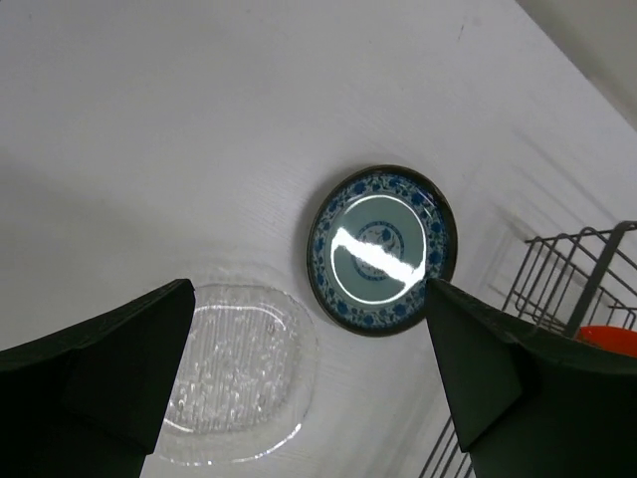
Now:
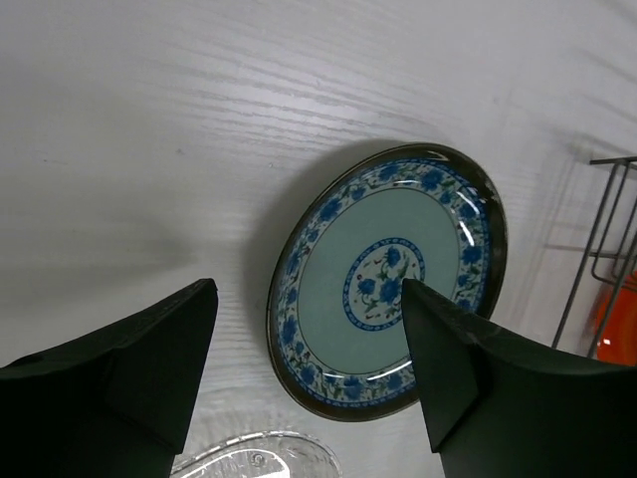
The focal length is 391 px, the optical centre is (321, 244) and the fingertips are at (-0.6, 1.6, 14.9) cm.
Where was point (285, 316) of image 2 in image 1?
[320, 234]
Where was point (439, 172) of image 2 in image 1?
[422, 196]
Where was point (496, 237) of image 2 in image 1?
[451, 252]
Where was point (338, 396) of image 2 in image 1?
[333, 305]
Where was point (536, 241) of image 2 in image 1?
[483, 278]
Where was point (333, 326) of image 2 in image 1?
[342, 260]
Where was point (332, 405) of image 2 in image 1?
[329, 307]
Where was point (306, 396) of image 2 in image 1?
[316, 289]
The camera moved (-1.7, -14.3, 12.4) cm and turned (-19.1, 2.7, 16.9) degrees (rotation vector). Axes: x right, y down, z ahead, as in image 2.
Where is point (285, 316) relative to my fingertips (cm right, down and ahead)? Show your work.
Match in image 1: (320, 234)
Lens distortion: small
Without the rotation = (320, 234) rotated by (19.1, -2.7, -16.9) degrees = (278, 103)
Parallax in y = 103 - 316 = -213 px
Pixels from centre = 103 - 244 = -141 px
Depth = (focal length · move down - pixels from centre · move ahead) / parallax = (391 · (-14.3) - (-141) · 12.4) / (-213) = (-5591.3 - (-1748.4)) / (-213) = -3842.9 / (-213) = 18.0 cm
Right of the camera = (x - centre x) · depth / focal length = (285 - 321) · 18.0 / 391 = -1.7 cm
Down from the camera = (y - centre y) · depth / focal length = (316 - 244) · 18.0 / 391 = 3.3 cm
From the fingertips = (right, down, depth) - fingertips = (-1.7, 3.3, 18.0) - (-0.6, 1.6, 14.9) = (-1.1, 1.7, 3.1) cm
Between the fingers? no
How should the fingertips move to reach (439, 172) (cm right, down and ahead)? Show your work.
Match in image 1: (422, 196)
Lens distortion: small
Without the rotation = (422, 196) rotated by (19.1, -2.7, -16.9) degrees = (373, 27)
Parallax in y = 27 - 172 = -145 px
Pixels from centre = 27 - 244 = -217 px
Depth = (focal length · move down - pixels from centre · move ahead) / parallax = (391 · (-14.3) - (-217) · 12.4) / (-145) = (-5591.3 - (-2690.8)) / (-145) = -2900.5 / (-145) = 20.0 cm
Right of the camera = (x - centre x) · depth / focal length = (439 - 321) · 20.0 / 391 = 6.0 cm
Down from the camera = (y - centre y) · depth / focal length = (172 - 244) · 20.0 / 391 = -3.7 cm
From the fingertips = (right, down, depth) - fingertips = (6.0, -3.7, 20.0) - (-0.6, 1.6, 14.9) = (6.6, -5.3, 5.1) cm
Between the fingers? no
